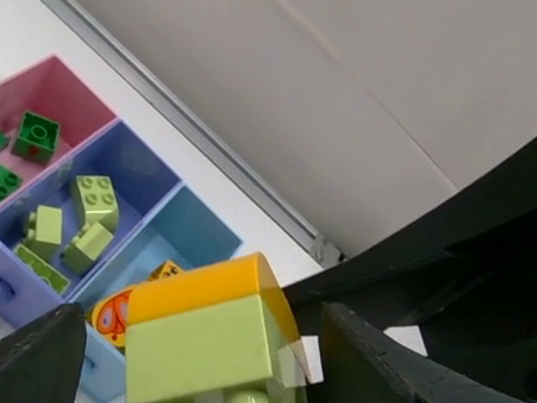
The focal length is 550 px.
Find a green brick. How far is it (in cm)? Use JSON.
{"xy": [92, 192], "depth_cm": 46.8}
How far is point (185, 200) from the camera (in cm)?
47.4
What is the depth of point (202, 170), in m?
0.597
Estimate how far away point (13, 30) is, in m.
0.530
